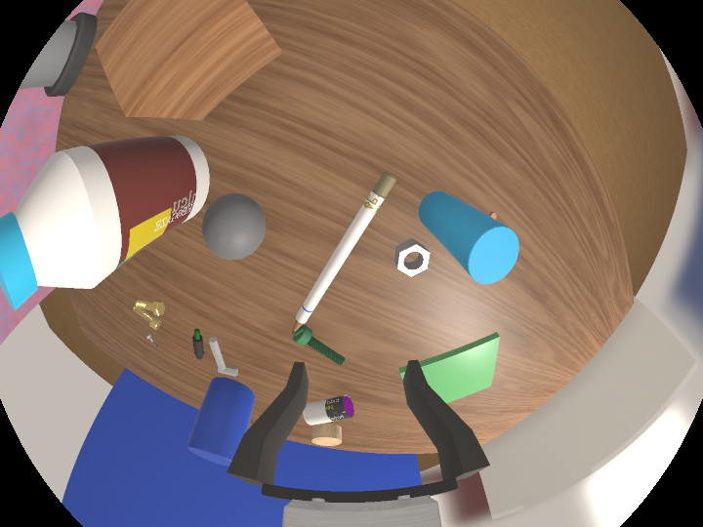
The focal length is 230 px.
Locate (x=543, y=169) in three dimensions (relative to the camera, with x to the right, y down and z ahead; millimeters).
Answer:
(138, -68, 119)

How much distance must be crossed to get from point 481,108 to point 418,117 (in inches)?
1.70

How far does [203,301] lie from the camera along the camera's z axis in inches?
6.30

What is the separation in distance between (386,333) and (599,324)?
0.387m

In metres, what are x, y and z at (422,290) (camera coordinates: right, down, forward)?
(0.051, 0.019, 0.161)

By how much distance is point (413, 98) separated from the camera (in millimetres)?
103

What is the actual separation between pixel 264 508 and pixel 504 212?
0.679 metres

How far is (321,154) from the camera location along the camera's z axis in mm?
117

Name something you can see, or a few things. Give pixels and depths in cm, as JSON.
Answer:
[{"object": "tile", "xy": [461, 369], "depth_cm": 20.2}, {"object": "hex key", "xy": [221, 359], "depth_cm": 18.5}, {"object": "battery", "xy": [329, 410], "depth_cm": 20.4}, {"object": "nut", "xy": [417, 263], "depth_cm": 14.5}, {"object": "cylinder", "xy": [471, 236], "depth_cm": 7.8}, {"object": "ball", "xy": [233, 225], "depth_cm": 10.0}]

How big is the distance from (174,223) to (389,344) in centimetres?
17.8

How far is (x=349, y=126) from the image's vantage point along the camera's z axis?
0.111m

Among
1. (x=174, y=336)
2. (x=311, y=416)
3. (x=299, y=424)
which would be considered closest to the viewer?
(x=174, y=336)

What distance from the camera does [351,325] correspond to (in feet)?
0.571

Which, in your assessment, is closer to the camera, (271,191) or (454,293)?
(271,191)

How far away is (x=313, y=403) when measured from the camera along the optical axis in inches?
8.62

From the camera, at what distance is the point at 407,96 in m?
0.102

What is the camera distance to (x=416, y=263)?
14.6cm

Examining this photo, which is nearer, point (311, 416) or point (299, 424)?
point (311, 416)
